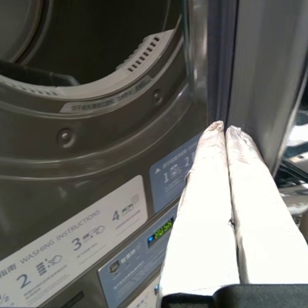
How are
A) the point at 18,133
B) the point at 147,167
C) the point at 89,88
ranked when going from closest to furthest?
the point at 18,133
the point at 89,88
the point at 147,167

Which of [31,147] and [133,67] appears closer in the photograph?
[31,147]

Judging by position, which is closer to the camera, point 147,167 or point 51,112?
point 51,112

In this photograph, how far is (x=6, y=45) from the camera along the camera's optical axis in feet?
2.488

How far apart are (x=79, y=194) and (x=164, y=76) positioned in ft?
0.805

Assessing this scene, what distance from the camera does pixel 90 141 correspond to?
1.405 ft

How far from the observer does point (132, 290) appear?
0.547 m

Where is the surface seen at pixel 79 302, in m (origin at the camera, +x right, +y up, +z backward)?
(-0.104, -0.212, -0.452)

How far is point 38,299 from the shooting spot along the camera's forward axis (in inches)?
15.65

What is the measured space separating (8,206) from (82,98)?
0.163 m

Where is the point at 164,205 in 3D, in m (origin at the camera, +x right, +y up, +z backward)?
(0.020, -0.092, -0.555)

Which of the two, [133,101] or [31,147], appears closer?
[31,147]

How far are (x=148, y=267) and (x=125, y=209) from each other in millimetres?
155

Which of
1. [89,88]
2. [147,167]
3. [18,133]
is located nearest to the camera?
[18,133]

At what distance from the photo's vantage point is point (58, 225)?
39.1 centimetres

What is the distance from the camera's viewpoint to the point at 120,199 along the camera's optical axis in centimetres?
46.2

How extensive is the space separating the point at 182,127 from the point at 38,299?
33.3 cm

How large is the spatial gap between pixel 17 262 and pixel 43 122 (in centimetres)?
16.0

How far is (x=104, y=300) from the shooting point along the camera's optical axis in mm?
493

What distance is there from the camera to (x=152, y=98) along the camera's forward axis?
1.661 feet

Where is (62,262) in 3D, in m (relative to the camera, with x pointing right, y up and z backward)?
(-0.116, -0.139, -0.409)

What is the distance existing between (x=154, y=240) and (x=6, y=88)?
13.74 inches

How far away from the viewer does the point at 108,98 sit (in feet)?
1.474
